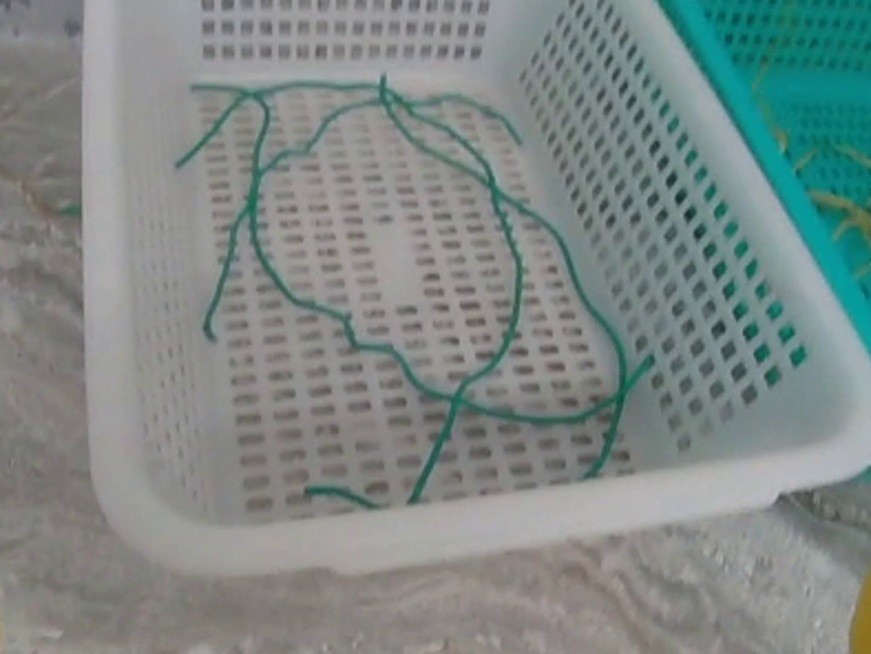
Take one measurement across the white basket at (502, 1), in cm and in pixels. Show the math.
Physical span ≈ 26.3 cm
Edges: (84, 229), (782, 215)
Span in pixels = sqrt((782 - 84)^2 + (229 - 215)^2) = 698 px
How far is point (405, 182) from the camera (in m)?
0.461
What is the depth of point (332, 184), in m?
0.450
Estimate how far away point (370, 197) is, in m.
0.450
